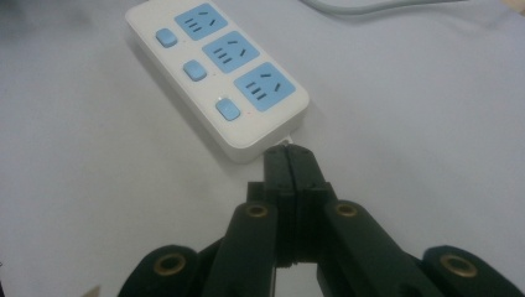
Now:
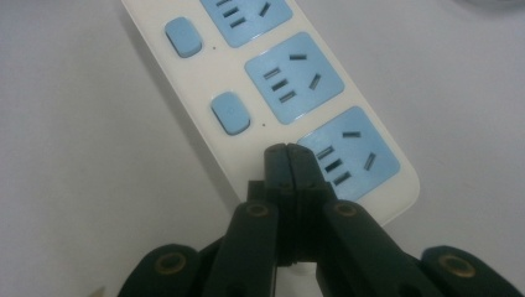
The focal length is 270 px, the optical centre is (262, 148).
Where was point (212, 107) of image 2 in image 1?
[184, 68]
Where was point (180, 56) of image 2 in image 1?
[164, 47]
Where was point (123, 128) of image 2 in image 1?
[129, 99]
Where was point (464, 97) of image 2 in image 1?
[345, 66]
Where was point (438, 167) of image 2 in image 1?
[334, 104]
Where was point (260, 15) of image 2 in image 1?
[210, 25]
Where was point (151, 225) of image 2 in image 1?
[148, 153]
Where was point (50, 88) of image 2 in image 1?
[81, 82]
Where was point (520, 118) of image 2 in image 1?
[381, 74]
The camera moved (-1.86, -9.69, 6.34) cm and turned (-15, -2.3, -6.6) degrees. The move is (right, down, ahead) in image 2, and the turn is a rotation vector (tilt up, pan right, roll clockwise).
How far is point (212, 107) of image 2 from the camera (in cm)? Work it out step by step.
In image 1: (184, 68)
Lens distortion: small
Without the rotation = (184, 68) rotated by (15, 2.3, 6.6) degrees = (202, -25)
Disparity in y = -25 - 107 = -132 px
Pixels from centre = -25 - 148 = -173 px
Depth = (focal length × move down - pixels from centre × move ahead) / disparity = (270 × (-9.69) - (-173) × 6.34) / (-132) = (-2616.3 - (-1096.82)) / (-132) = -1519.48 / (-132) = 11.5 cm
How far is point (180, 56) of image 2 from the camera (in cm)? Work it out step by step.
In image 1: (164, 47)
Lens distortion: small
Without the rotation = (164, 47) rotated by (15, 2.3, 6.6) degrees = (180, -55)
Disparity in y = -55 - 56 = -111 px
Pixels from centre = -55 - 148 = -203 px
Depth = (focal length × move down - pixels from centre × move ahead) / disparity = (270 × (-9.69) - (-203) × 6.34) / (-111) = (-2616.3 - (-1287.02)) / (-111) = -1329.28 / (-111) = 12.0 cm
